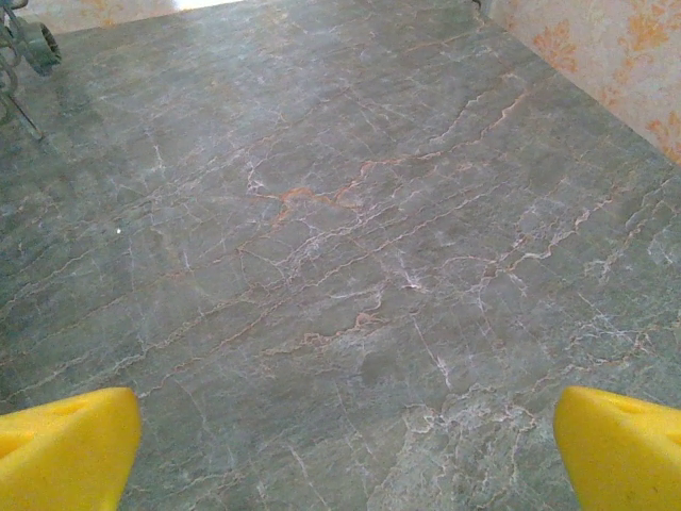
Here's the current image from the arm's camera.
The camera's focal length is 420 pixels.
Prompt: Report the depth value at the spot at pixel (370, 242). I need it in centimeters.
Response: The depth is 20.0 cm.

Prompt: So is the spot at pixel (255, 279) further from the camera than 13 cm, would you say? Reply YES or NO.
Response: YES.

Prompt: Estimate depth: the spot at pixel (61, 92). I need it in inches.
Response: It's 11.5 in away.

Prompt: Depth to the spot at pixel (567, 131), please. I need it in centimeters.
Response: The camera is 24.8 cm from the spot at pixel (567, 131).

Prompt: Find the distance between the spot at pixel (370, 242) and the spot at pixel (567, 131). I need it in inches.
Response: It comes to 5.8 in.

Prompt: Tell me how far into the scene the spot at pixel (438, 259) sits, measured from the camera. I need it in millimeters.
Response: Somewhere near 193 mm.

